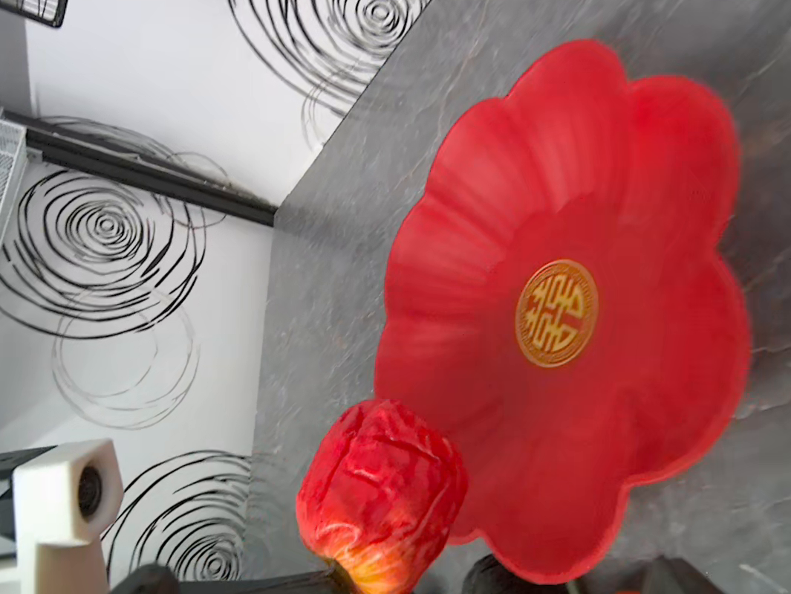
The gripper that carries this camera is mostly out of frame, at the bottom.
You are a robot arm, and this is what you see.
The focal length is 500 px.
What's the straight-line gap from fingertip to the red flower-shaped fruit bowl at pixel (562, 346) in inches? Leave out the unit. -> 8.4
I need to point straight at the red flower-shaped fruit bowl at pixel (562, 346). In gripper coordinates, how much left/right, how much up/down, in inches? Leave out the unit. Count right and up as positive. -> 3.6, -2.5
